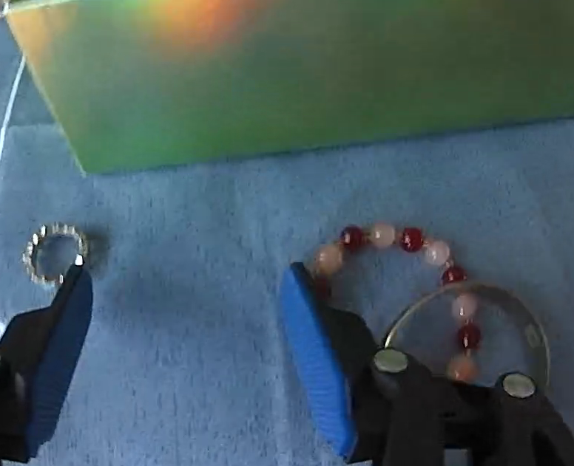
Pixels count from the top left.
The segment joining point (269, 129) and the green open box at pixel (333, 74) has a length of 2.8 cm.
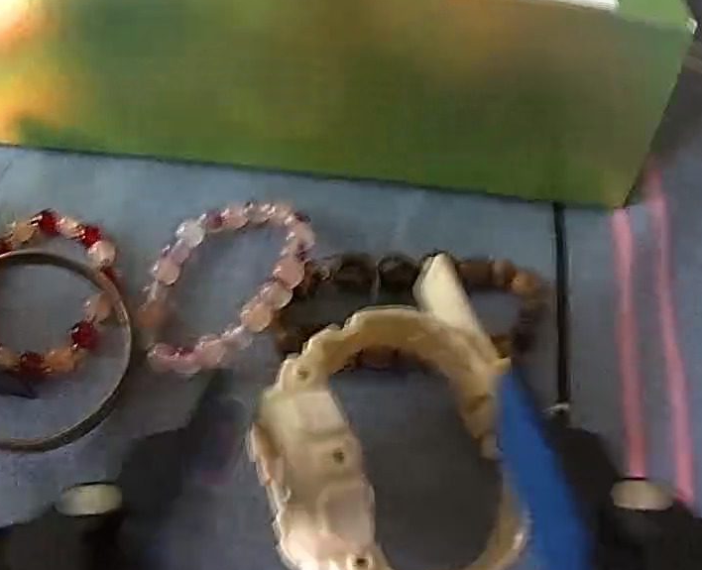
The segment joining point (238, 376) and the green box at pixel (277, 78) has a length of 8.3 cm.
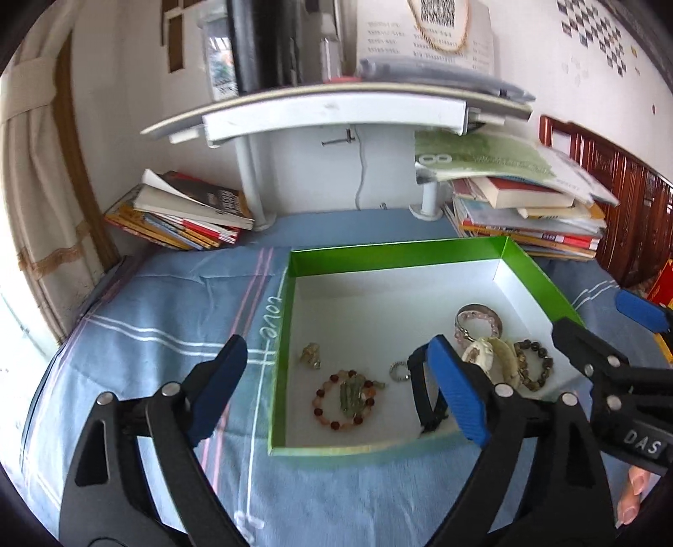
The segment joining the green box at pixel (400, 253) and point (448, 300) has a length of 8.9 cm.
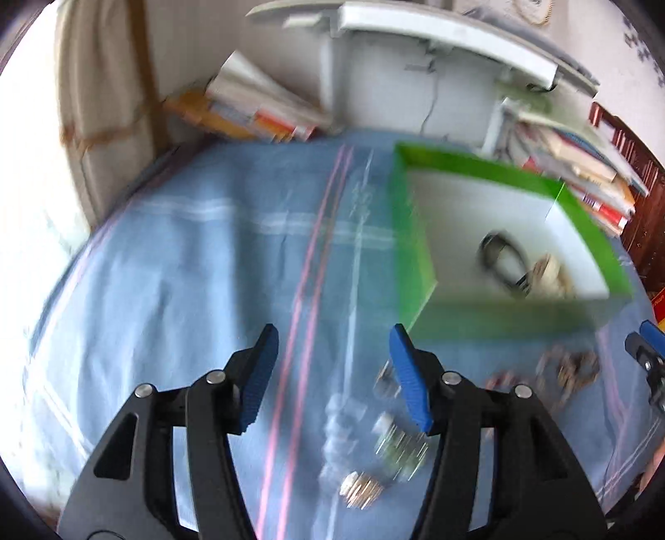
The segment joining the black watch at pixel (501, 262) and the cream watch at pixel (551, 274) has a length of 6.5 cm.
